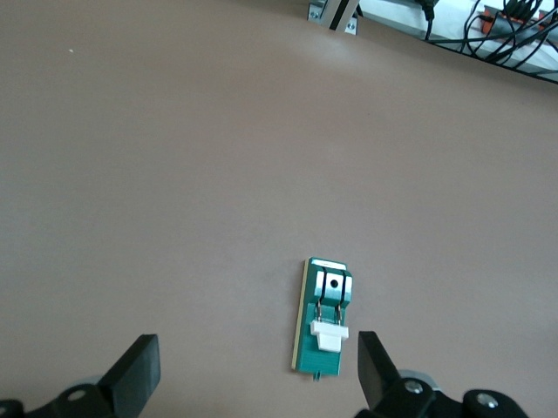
The load switch @ <324, 318> lies at a distance from pixel <25, 79> of about 42.9 cm.
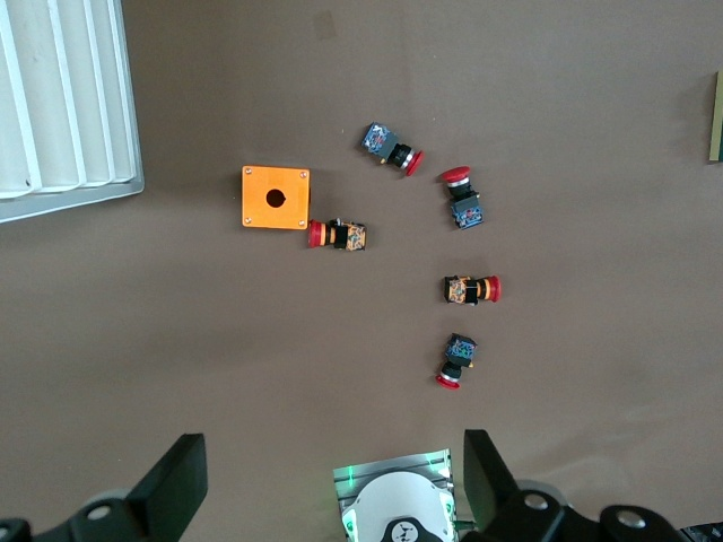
Pixel <559, 324> lies at a distance from pixel <501, 526> of about 63.7 cm.
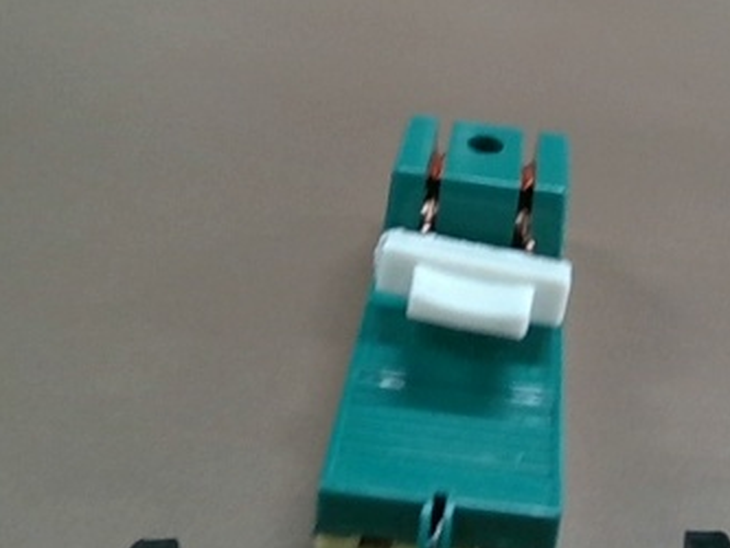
The switch @ <452, 380> lies at a distance from pixel <332, 23> of about 23.5 cm.
